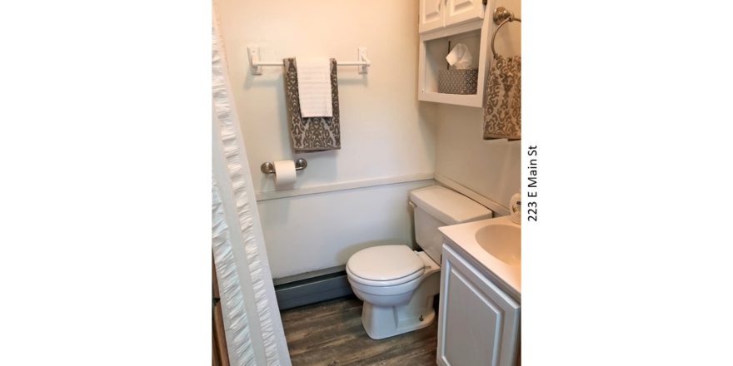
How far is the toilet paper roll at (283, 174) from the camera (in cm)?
189.5
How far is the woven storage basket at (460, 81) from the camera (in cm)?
163.3
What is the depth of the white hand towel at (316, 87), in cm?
181.1
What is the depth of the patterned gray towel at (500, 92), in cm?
131.3
